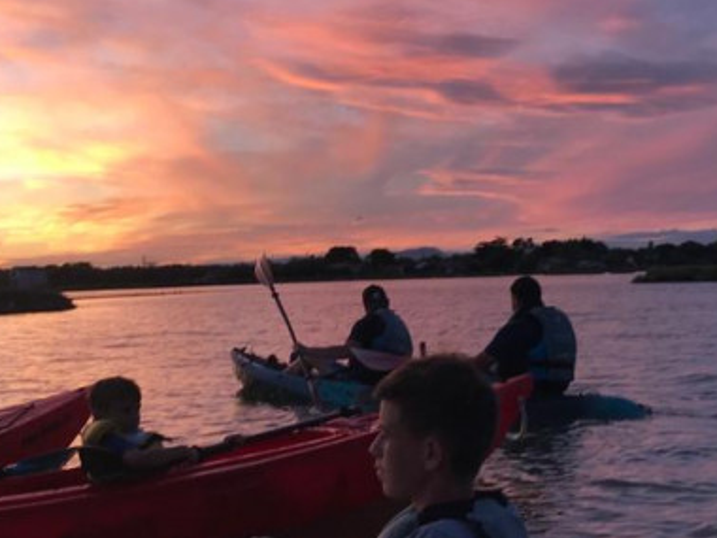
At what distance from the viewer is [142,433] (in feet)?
24.4

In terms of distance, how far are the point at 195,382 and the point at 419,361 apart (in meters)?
22.6

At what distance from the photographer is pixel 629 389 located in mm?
19944

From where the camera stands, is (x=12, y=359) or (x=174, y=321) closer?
(x=12, y=359)

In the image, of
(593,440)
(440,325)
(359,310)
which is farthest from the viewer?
(359,310)

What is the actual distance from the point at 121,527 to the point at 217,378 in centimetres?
1847

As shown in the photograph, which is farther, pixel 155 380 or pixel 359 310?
pixel 359 310

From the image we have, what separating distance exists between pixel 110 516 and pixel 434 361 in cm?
506

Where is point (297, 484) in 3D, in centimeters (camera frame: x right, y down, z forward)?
(-48, 167, 854)

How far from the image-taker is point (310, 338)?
43578 millimetres

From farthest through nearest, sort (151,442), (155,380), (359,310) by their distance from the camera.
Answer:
(359,310) → (155,380) → (151,442)

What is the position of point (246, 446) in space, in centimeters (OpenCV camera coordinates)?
(-97, 153, 943)

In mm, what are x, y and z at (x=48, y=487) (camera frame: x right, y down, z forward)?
(-2300, 1621, 8035)

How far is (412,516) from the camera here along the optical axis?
2.80 meters

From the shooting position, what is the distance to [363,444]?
9.07m

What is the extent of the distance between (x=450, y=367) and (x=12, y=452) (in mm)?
9075

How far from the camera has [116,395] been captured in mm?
6869

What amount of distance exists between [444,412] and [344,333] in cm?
4374

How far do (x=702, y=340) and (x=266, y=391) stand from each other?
17466 mm

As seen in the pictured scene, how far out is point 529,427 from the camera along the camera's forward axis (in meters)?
14.2

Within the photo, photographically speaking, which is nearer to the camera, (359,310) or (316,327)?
(316,327)

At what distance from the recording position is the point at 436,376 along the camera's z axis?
2662 mm

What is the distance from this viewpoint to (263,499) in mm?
8237
